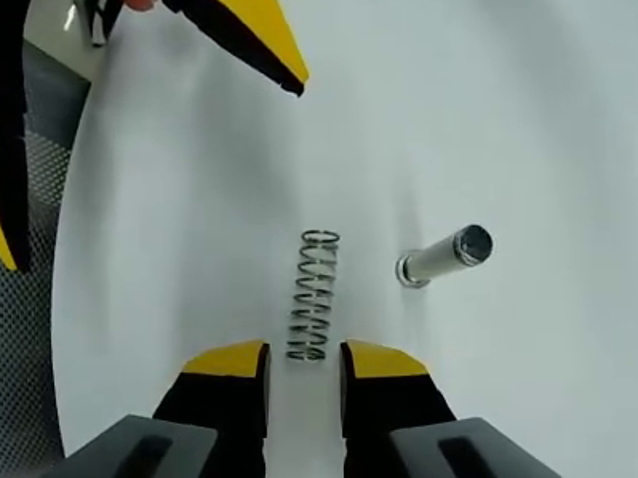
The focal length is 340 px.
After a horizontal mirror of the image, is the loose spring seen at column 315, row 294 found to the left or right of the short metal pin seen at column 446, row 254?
right
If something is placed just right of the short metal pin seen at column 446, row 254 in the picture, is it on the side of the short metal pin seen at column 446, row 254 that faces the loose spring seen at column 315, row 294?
no
